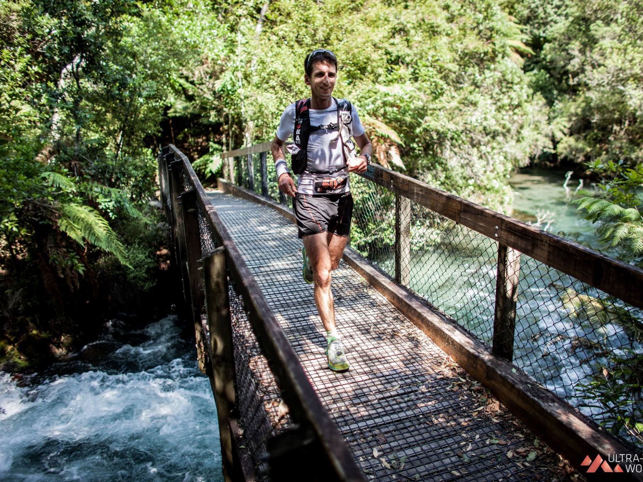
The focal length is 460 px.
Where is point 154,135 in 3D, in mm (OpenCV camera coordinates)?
(-6112, -3860, 16923)

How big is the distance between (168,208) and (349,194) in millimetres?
6195

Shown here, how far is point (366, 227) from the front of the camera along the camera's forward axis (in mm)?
6547

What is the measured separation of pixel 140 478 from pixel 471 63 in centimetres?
1255

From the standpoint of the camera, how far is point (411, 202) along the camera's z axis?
418cm

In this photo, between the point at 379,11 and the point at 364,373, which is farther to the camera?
the point at 379,11

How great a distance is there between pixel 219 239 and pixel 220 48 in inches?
505

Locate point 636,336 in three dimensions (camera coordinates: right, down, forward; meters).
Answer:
(2.69, 0.81, 3.83)

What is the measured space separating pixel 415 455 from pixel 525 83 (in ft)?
49.5

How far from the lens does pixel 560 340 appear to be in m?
5.94

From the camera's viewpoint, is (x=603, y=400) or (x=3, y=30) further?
(x=3, y=30)

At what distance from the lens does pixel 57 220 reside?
22.0 feet

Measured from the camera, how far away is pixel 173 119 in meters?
18.3

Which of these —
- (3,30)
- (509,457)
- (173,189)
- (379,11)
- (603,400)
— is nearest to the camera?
(509,457)

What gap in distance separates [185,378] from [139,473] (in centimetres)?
192

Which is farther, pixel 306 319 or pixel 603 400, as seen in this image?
pixel 306 319

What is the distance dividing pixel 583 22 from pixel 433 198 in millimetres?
20967

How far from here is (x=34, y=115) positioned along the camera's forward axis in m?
7.68

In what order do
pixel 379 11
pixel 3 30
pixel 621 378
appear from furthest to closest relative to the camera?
pixel 379 11 > pixel 3 30 > pixel 621 378

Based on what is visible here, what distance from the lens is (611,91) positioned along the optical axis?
52.4 ft

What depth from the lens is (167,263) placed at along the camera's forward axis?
9.41 meters

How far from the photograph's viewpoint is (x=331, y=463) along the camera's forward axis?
108 cm

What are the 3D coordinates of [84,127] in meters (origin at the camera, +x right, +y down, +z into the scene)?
(-4.46, -2.13, 8.72)
